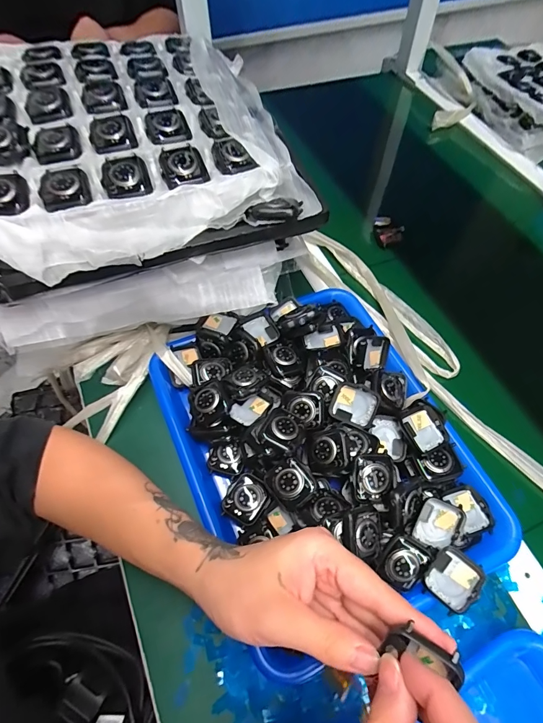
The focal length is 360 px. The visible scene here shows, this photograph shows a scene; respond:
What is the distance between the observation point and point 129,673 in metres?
0.32

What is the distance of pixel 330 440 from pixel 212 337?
16.7 centimetres

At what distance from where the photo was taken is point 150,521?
24.6 centimetres

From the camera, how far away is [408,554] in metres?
0.27

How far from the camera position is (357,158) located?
1018 millimetres

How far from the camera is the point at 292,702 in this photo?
0.785 feet

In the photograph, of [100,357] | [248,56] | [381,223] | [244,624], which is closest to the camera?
[244,624]

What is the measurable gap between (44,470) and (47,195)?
226 mm

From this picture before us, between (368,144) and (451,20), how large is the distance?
0.70 metres

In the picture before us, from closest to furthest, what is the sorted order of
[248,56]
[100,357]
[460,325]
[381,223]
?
[100,357] → [381,223] → [460,325] → [248,56]

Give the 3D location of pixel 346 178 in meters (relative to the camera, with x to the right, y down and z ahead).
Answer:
(0.207, -0.471, 1.055)

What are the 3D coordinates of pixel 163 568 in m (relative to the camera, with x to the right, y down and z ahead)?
(-0.072, 0.140, 0.226)

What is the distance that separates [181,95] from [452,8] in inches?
51.09

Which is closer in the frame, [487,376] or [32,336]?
[32,336]

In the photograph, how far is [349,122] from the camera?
37.08 inches

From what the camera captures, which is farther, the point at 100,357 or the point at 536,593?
the point at 100,357

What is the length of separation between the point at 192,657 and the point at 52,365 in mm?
326

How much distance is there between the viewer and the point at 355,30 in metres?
1.30

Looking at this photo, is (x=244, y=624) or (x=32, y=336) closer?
(x=244, y=624)

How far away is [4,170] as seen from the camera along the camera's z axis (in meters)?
0.35

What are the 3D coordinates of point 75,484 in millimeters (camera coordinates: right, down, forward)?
(-154, 101, 283)

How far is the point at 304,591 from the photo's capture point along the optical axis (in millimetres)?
188

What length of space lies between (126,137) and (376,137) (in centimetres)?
75.9
